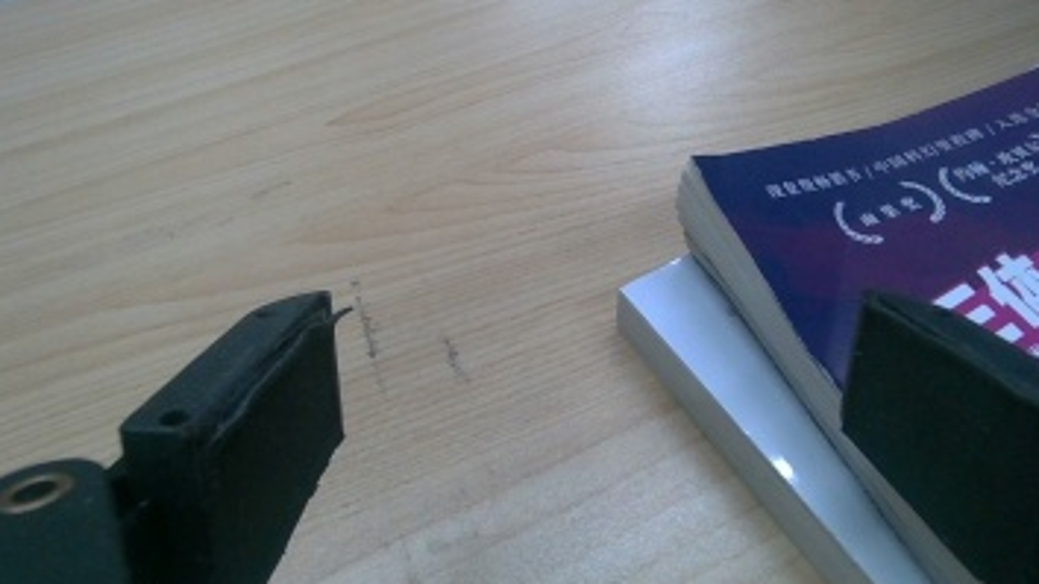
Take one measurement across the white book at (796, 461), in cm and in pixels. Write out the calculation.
Actual span ≈ 2.0 cm
Edge pixels: (755, 492), (826, 439)
Span in the image = sqrt((826 - 755)^2 + (492 - 439)^2) = 89 px
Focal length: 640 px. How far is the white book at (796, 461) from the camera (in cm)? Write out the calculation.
Depth = focal length * actual span / span in the image = 640 * 2.0 / 89 = 14.4 cm
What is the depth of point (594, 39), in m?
0.26
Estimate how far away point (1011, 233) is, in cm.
15.8
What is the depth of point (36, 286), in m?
0.21
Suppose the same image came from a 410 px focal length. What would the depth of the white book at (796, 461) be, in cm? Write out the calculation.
Depth = focal length * actual span / span in the image = 410 * 2.0 / 89 = 9.2 cm
